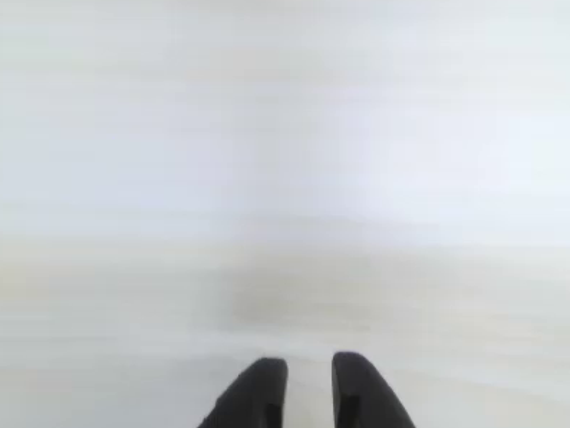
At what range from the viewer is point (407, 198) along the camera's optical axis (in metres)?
0.15

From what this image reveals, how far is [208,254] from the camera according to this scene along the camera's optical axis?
0.15m

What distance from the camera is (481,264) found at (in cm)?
15.4

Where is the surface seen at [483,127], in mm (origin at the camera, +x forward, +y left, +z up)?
(159, -60, 26)

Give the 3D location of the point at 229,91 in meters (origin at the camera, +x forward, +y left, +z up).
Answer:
(0.158, 0.018, 0.039)

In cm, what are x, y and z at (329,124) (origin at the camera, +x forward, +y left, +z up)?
(15.7, -1.4, 2.8)

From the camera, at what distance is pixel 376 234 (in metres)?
0.15

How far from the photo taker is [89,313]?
147 mm

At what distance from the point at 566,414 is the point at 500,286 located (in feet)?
0.13

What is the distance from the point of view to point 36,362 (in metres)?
0.14

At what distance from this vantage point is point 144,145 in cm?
15.4

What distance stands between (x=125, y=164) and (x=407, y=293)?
0.311 ft

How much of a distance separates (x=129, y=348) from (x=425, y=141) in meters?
0.11

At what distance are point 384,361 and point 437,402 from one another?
0.73 inches

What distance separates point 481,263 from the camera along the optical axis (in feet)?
0.50

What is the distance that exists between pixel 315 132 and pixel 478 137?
0.162ft

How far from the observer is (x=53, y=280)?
0.15 metres

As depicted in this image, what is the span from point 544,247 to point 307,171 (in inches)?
2.86
